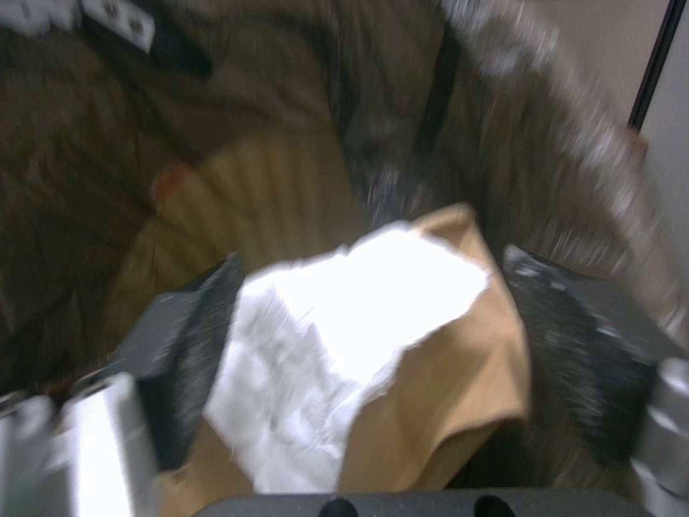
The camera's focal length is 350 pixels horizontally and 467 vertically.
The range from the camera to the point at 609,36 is 24.6 inches.
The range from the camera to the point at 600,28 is 25.0 inches.
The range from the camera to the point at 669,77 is 22.1 inches.
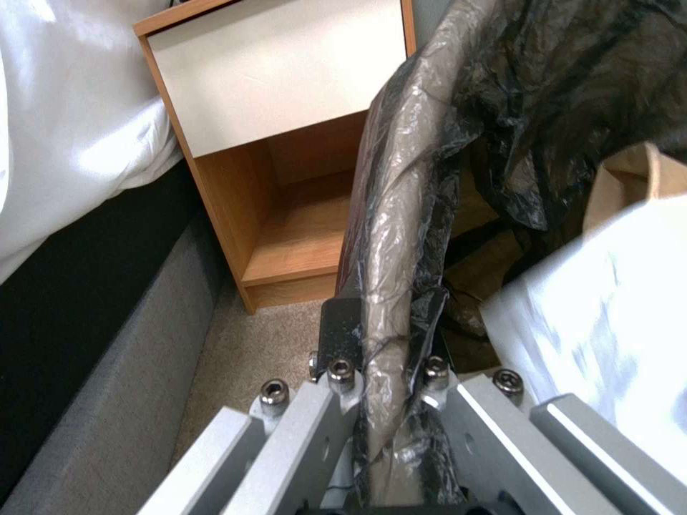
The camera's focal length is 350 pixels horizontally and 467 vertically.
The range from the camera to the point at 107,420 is 17.0 inches.
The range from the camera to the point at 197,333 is 26.3 inches.
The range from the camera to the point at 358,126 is 32.5 inches.
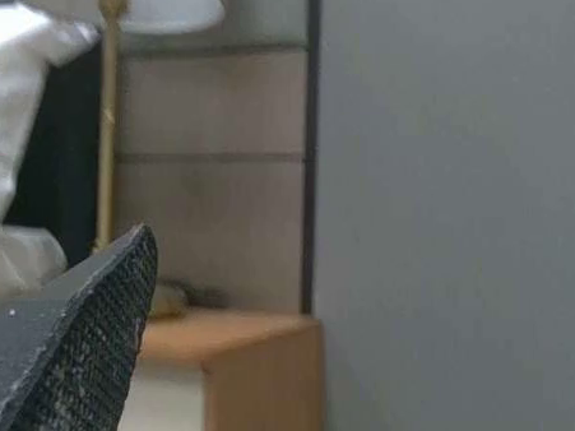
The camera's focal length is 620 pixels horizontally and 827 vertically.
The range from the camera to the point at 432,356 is 34.3 inches.
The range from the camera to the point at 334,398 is 36.3 inches.
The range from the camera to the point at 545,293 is 31.5 inches.
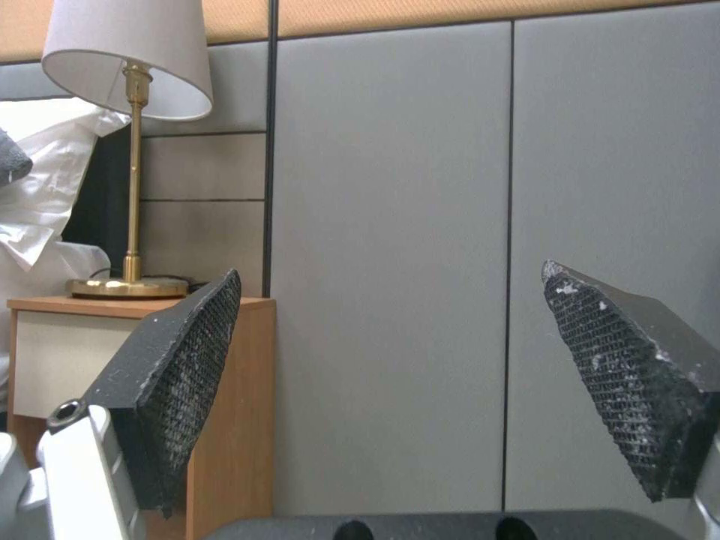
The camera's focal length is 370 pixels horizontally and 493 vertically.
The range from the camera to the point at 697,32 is 25.6 inches.
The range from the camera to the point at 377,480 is 33.4 inches.
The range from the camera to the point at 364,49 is 32.0 inches.
